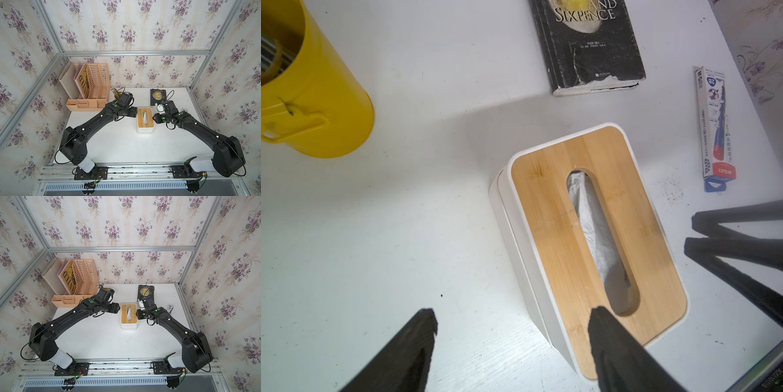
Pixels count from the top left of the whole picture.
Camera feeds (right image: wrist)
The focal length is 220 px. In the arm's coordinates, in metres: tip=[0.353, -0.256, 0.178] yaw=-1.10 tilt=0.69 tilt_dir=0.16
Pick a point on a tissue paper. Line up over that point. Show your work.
Tissue paper: at (595, 230)
Where the gripper would land: (479, 267)
Offset right in the picture ≈ 0.104 m
Offset up in the picture ≈ 0.038 m
Picture right, in the arm's axes = (cos(yaw), sin(yaw)) = (cos(-1.10), sin(-1.10)) = (0.454, -0.891)
Picture up, in the arm's axes = (-sin(yaw), cos(yaw)) = (0.891, 0.454)
Move = offset right · picture right + offset up · picture up = 0.104 · (0.454, -0.891) + 0.038 · (0.891, 0.454) = (0.081, -0.075) m
New position = tip + move = (0.353, -0.256) + (0.081, -0.075) = (0.434, -0.331) m
Length of the move = √(0.081² + (-0.075)²) = 0.110 m
Lined up before the move (within 0.02 m)? 0.110 ≥ 0.02, so no
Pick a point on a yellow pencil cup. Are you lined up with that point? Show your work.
Yellow pencil cup: at (317, 102)
Where the gripper would land: (479, 267)
Offset right in the picture ≈ -0.132 m
Offset up in the picture ≈ 0.126 m
Picture right, in the arm's axes = (cos(yaw), sin(yaw)) = (cos(-1.10), sin(-1.10)) = (0.454, -0.891)
Picture up, in the arm's axes = (-sin(yaw), cos(yaw)) = (0.891, 0.454)
Move = offset right · picture right + offset up · picture up = -0.132 · (0.454, -0.891) + 0.126 · (0.891, 0.454) = (0.052, 0.175) m
New position = tip + move = (0.353, -0.256) + (0.052, 0.175) = (0.405, -0.081) m
Length of the move = √(0.052² + 0.175²) = 0.183 m
Lined up (within 0.02 m)? 0.183 ≥ 0.02, so no
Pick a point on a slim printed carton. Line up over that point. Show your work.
Slim printed carton: at (716, 129)
Where the gripper would land: (479, 267)
Offset right in the picture ≈ 0.379 m
Offset up in the picture ≈ 0.194 m
Picture right, in the arm's axes = (cos(yaw), sin(yaw)) = (cos(-1.10), sin(-1.10)) = (0.454, -0.891)
Picture up, in the arm's axes = (-sin(yaw), cos(yaw)) = (0.891, 0.454)
Move = offset right · picture right + offset up · picture up = 0.379 · (0.454, -0.891) + 0.194 · (0.891, 0.454) = (0.345, -0.250) m
New position = tip + move = (0.353, -0.256) + (0.345, -0.250) = (0.698, -0.506) m
Length of the move = √(0.345² + (-0.250)²) = 0.426 m
Lined up before the move (within 0.02 m)? 0.426 ≥ 0.02, so no
